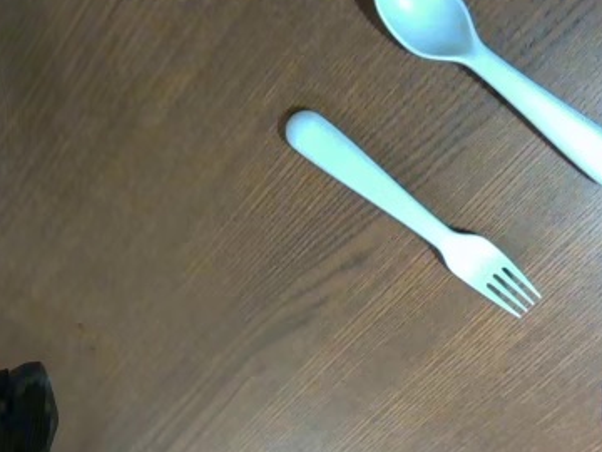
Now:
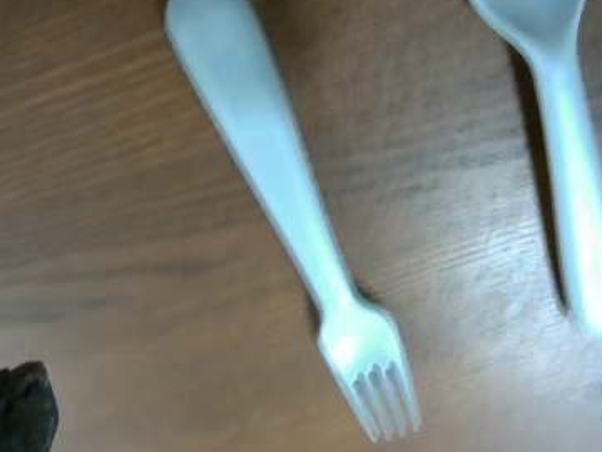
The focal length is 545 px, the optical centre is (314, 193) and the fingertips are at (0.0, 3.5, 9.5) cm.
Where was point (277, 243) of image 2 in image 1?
[397, 222]
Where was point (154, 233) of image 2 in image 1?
[333, 248]
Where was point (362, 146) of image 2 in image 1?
[411, 150]
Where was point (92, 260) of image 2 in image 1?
[309, 278]
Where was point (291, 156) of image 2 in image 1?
[377, 173]
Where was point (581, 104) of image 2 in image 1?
[510, 68]
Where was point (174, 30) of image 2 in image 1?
[295, 143]
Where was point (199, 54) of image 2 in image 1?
[310, 148]
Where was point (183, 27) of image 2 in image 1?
[297, 139]
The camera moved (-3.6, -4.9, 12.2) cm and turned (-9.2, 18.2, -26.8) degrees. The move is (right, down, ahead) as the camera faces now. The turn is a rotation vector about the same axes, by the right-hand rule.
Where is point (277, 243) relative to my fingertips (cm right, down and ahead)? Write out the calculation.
Match in image 1: (397, 222)
Lens distortion: small
Corrected for the turn = (397, 222) rotated by (9.2, -18.2, 26.8) degrees = (227, 131)
Parallax in y = 131 - 243 = -112 px
Pixels from centre = 131 - 193 = -62 px
Depth = (focal length · move down - pixels from centre · move ahead) / parallax = (545 · (-4.9) - (-62) · 12.2) / (-112) = (-2670.5 - (-756.4)) / (-112) = -1914.1 / (-112) = 17.1 cm
Right of the camera = (x - centre x) · depth / focal length = (277 - 314) · 17.1 / 545 = -1.2 cm
Down from the camera = (y - centre y) · depth / focal length = (243 - 193) · 17.1 / 545 = 1.6 cm
Offset = (right, down, depth) - fingertips = (-1.2, 1.6, 17.1) - (0.0, 3.5, 9.5) = (-1.2, -1.9, 7.6) cm
Would the fingertips close on that exact spot? no
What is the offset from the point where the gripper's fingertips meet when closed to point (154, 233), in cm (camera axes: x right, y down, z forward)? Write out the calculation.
Match in image 1: (333, 248)
Lens distortion: small
Corrected for the turn = (333, 248) rotated by (9.2, -18.2, 26.8) degrees = (154, 125)
Parallax in y = 125 - 233 = -108 px
Pixels from centre = 125 - 193 = -68 px
Depth = (focal length · move down - pixels from centre · move ahead) / parallax = (545 · (-4.9) - (-68) · 12.2) / (-108) = (-2670.5 - (-829.6)) / (-108) = -1840.9 / (-108) = 17.0 cm
Right of the camera = (x - centre x) · depth / focal length = (154 - 314) · 17.0 / 545 = -5.0 cm
Down from the camera = (y - centre y) · depth / focal length = (233 - 193) · 17.0 / 545 = 1.2 cm
Offset = (right, down, depth) - fingertips = (-5.0, 1.2, 17.0) - (0.0, 3.5, 9.5) = (-5.0, -2.3, 7.5) cm
Would the fingertips close on that exact spot? no
